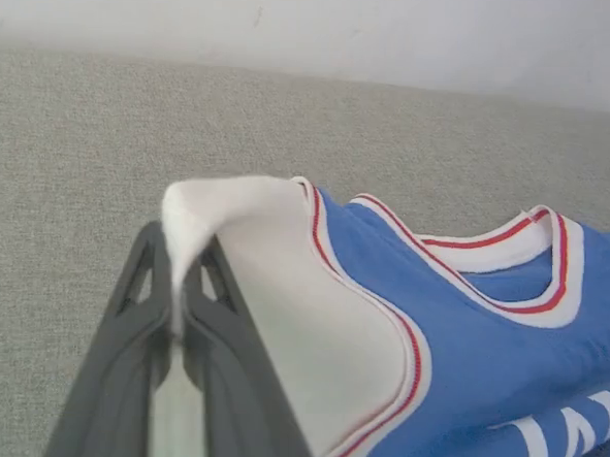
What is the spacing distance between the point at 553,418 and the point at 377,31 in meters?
0.406

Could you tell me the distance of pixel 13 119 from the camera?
273 millimetres

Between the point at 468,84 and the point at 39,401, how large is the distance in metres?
0.592

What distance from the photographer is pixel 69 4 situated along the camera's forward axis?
0.406 metres

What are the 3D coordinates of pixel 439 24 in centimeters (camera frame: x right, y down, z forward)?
(13.9, -21.3, 55.0)

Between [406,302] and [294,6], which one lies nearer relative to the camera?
[406,302]

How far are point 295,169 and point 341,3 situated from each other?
247mm

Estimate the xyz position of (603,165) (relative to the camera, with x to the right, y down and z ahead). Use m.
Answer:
(0.251, -0.056, 0.489)

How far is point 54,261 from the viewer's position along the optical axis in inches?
8.87

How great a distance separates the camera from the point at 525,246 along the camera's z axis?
1.168ft

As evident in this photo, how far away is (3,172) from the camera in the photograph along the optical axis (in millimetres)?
244

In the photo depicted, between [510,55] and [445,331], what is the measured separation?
461 millimetres

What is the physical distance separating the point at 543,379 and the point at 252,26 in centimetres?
37.5

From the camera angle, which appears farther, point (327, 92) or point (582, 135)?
point (582, 135)

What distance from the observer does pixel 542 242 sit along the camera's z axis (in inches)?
14.25

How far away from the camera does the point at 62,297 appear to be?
217 mm

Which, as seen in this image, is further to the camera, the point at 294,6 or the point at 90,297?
the point at 294,6

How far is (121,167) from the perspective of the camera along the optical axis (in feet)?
0.909

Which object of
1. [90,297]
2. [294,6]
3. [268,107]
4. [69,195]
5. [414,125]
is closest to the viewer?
[90,297]

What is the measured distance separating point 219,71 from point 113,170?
0.163 meters

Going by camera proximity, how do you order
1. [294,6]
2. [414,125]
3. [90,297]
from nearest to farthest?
[90,297] → [414,125] → [294,6]

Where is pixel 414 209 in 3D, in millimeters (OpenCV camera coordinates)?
(66, -12, 344)

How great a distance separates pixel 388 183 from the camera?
355 mm
